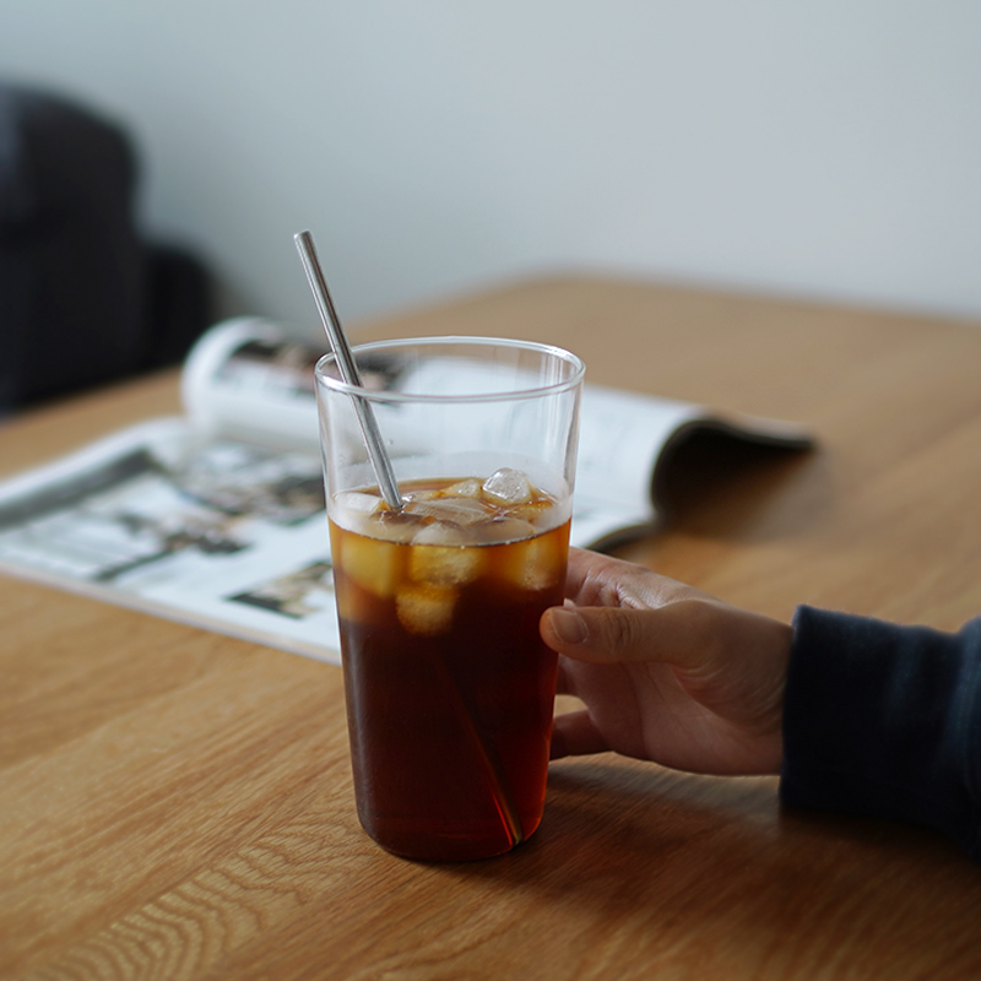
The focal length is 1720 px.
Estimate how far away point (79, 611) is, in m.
0.77
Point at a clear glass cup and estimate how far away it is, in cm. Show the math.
Position in the image: (451, 584)
Endpoints: (444, 860), (455, 337)
Apparent size = √((455 − 444)² + (860 − 337)²) = 523 px
Physical size ≈ 16.8 cm
Distance = focal length × physical size / apparent size = 1720 × 16.8 / 523 = 55.3 cm
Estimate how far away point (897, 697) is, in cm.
60.5
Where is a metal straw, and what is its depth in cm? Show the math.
Position in the image: (347, 369)
Endpoints: (301, 232), (396, 509)
Apparent size = √((396 − 301)² + (509 − 232)²) = 293 px
Physical size ≈ 9.2 cm
Distance = focal length × physical size / apparent size = 1720 × 9.2 / 293 = 54.0 cm
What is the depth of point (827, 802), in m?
0.60
